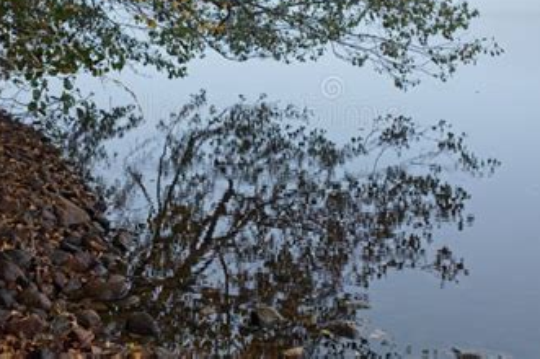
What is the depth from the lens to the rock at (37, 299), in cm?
532.8
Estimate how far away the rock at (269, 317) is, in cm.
620.9
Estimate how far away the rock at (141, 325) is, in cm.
571.9
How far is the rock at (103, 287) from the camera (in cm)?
607.0
